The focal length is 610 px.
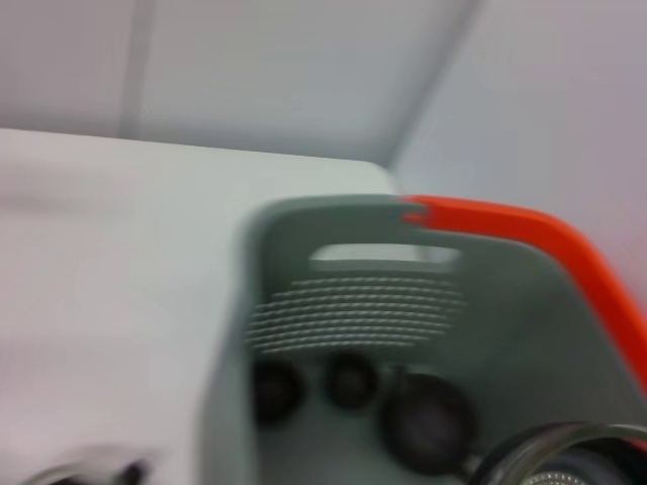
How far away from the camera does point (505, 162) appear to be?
22.90 inches

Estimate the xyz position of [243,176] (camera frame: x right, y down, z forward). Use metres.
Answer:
(-0.093, -0.076, 0.656)

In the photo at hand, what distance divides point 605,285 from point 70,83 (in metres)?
0.502

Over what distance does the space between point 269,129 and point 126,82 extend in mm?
157

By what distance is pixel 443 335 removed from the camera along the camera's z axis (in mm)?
544

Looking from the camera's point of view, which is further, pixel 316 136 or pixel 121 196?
pixel 316 136

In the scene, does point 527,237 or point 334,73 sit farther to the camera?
point 334,73

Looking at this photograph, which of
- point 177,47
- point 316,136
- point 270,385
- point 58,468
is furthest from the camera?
point 316,136

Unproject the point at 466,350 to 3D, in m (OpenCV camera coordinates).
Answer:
(0.120, 0.091, 0.538)

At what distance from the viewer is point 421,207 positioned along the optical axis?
417 mm

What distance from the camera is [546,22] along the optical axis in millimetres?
536

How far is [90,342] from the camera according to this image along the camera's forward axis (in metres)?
0.474

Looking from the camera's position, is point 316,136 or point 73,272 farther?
point 316,136

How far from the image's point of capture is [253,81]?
24.80 inches

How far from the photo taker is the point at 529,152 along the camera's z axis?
0.555 metres

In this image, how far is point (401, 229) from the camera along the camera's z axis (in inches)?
16.86

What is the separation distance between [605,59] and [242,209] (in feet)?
1.153

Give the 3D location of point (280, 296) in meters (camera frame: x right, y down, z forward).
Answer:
(-0.036, 0.036, 0.443)

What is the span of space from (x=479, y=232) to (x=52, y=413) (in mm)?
329

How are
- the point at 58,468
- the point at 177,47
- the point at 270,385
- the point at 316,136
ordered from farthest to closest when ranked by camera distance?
the point at 316,136, the point at 177,47, the point at 270,385, the point at 58,468

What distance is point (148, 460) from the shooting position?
1.403 ft

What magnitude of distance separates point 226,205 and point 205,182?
0.121 feet

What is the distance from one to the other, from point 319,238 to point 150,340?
0.586 feet
